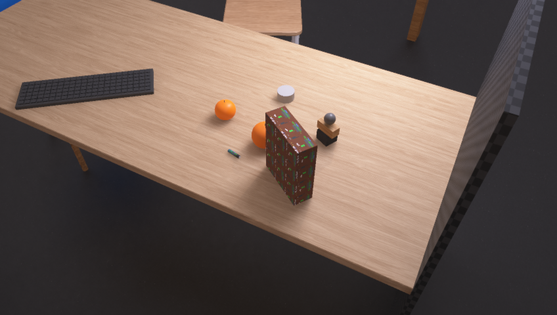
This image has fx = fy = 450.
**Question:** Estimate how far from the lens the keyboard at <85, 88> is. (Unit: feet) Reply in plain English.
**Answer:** The keyboard at <85, 88> sits 4.9 feet from the camera.

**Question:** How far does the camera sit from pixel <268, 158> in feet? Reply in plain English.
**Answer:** The z-distance from the camera to pixel <268, 158> is 4.1 feet.

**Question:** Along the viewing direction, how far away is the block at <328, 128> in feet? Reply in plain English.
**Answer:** From where the picture was taken, the block at <328, 128> is about 4.3 feet away.

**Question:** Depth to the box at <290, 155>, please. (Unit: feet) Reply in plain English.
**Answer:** The camera depth at the box at <290, 155> is 3.6 feet.

